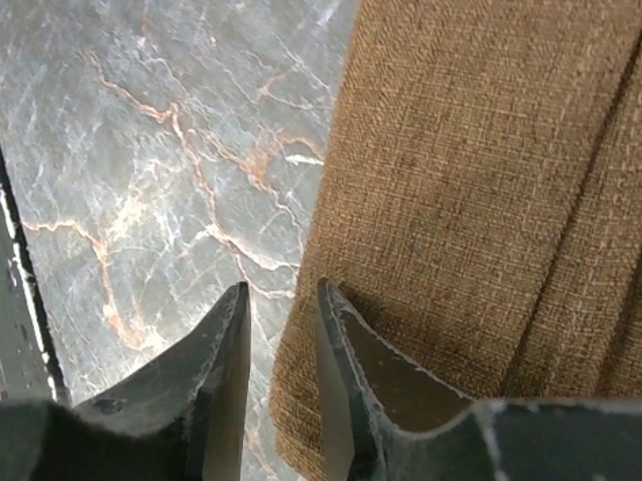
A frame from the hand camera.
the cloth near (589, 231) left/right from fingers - 63 millimeters right
